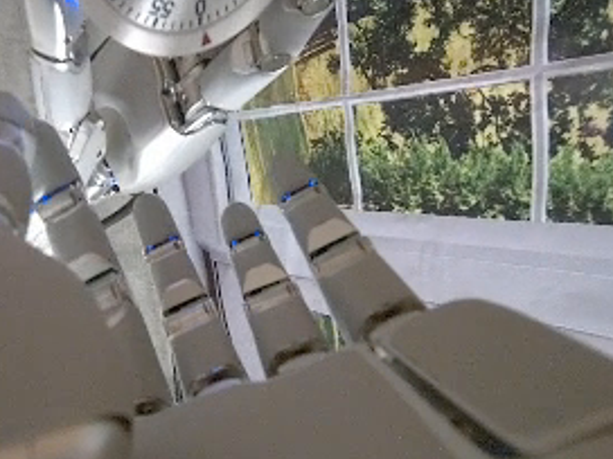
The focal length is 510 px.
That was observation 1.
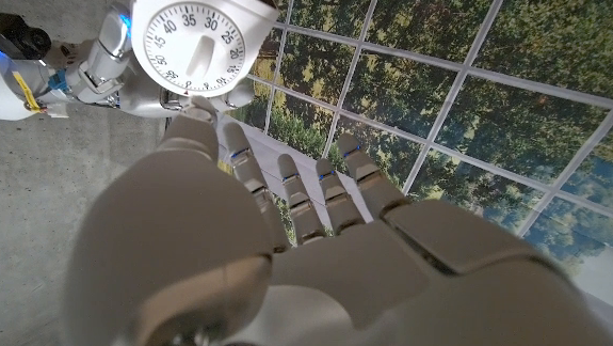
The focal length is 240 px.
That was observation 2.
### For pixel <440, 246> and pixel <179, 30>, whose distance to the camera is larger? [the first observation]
pixel <440, 246>

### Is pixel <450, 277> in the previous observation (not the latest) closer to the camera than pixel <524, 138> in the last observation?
no

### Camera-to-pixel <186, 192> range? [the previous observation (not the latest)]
90.2 centimeters

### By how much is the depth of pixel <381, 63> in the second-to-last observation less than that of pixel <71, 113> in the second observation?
12.9 centimeters

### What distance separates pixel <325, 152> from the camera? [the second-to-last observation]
69.8 centimeters

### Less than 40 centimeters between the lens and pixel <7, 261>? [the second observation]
no

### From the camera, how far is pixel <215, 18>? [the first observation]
15.7 centimeters

